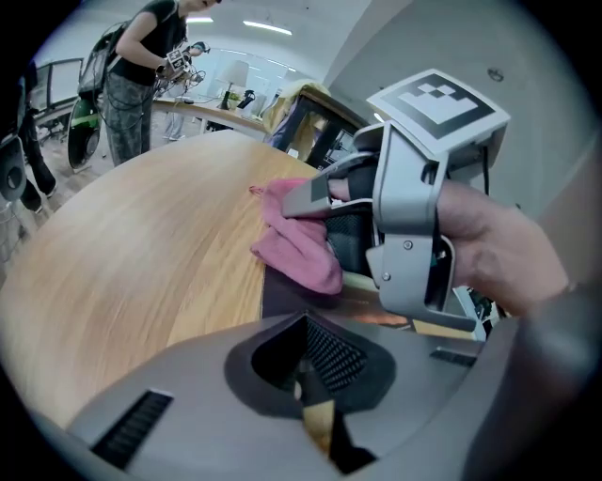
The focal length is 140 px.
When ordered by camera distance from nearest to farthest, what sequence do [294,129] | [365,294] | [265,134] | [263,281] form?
[263,281] → [365,294] → [294,129] → [265,134]

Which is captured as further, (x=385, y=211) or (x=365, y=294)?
(x=365, y=294)

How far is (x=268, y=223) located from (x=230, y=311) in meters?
0.101

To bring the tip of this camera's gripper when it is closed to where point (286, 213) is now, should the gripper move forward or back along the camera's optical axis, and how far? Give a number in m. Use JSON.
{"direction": "forward", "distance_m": 0.035}

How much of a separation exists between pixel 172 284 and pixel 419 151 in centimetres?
17.9

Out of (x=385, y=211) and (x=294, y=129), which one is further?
(x=294, y=129)

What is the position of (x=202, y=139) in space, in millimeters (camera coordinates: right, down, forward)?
(-222, -230, 242)

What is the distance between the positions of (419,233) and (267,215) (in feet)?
0.479

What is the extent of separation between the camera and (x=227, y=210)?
0.473 ft

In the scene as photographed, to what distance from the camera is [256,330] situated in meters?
0.061

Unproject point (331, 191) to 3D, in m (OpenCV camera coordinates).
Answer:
(0.026, -0.042, 0.114)

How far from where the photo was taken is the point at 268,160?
12.52 inches

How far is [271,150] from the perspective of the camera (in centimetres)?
39.8

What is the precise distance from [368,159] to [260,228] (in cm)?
12.4

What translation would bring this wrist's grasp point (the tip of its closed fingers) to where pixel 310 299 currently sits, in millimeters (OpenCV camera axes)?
(1, 0, 14)

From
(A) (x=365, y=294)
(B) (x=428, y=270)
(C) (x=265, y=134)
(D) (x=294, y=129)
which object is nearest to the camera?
(B) (x=428, y=270)

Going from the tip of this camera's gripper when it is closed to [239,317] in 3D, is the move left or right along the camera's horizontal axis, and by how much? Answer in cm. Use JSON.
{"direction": "left", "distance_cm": 5.0}

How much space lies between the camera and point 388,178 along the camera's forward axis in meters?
0.075

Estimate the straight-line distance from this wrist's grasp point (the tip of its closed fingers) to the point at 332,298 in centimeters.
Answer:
3.6

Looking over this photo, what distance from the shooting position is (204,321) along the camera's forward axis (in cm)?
7.2

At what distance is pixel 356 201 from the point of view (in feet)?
0.344

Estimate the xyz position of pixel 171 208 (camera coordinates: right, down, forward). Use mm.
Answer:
(-127, -32, 109)

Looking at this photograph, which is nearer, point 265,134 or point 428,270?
point 428,270

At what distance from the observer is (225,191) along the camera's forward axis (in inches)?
6.48

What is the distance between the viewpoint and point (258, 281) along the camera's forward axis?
111 millimetres

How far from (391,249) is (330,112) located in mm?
612

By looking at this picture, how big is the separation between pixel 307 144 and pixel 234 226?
25.35 inches
